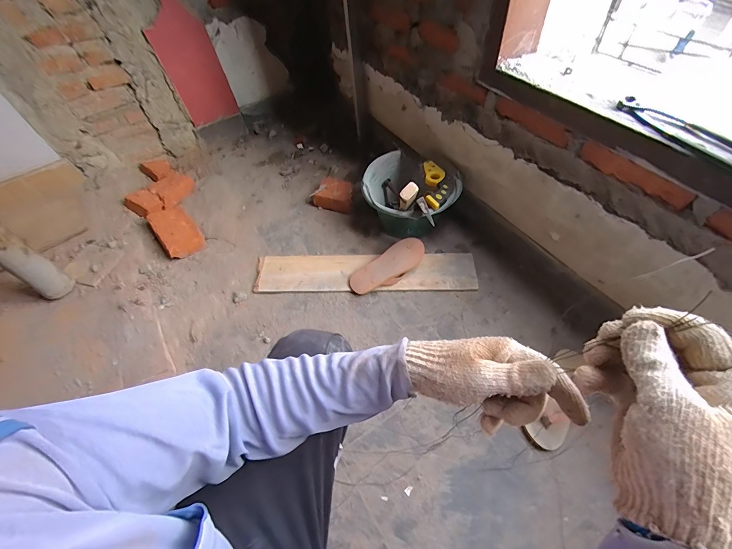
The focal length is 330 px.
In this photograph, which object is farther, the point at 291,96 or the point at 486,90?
the point at 291,96

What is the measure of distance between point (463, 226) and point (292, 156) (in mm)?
726

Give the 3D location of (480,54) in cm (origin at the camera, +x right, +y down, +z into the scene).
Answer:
(25.1, -48.3, 73.3)

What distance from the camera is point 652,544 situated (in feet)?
0.63

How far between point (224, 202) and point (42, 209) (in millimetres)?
560

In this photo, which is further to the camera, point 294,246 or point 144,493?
point 294,246

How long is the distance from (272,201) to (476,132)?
0.70 m

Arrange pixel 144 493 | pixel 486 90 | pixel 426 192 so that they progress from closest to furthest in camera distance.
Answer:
1. pixel 144 493
2. pixel 486 90
3. pixel 426 192

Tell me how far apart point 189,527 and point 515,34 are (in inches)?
34.94

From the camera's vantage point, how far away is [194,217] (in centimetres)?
114.7

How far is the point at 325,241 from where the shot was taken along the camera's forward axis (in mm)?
1040

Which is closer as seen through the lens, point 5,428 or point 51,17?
point 5,428

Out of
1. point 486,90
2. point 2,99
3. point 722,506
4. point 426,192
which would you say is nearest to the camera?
point 722,506

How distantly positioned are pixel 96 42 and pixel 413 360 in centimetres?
134.9

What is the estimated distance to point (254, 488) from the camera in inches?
14.56

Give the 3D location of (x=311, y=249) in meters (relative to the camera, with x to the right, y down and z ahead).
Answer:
(-0.167, -0.077, 1.025)

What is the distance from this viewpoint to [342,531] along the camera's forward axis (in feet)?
1.99

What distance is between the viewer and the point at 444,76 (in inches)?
33.67

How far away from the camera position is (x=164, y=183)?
3.937 feet

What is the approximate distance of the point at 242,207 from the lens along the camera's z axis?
1.16 m

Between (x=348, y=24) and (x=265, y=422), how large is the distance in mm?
1134

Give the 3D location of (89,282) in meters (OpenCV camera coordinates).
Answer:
(-0.758, 0.023, 0.918)

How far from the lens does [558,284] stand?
2.743ft
